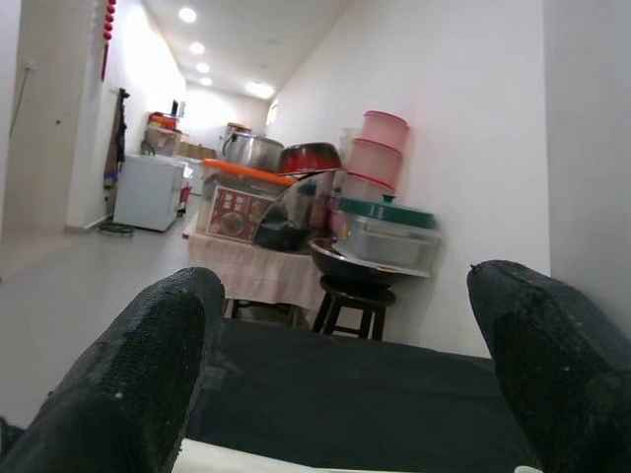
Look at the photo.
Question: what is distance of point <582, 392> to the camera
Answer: 2.5 inches

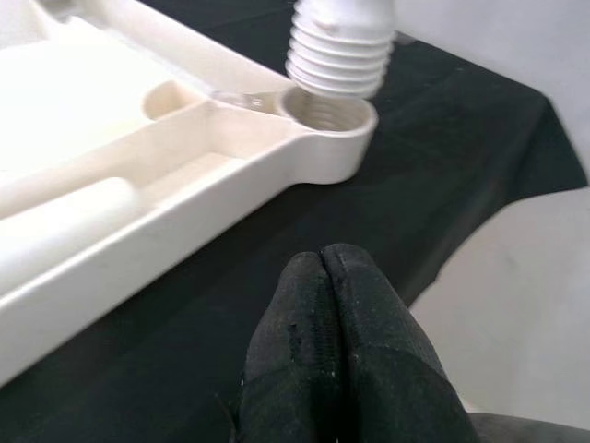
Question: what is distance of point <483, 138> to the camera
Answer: 11.9 inches

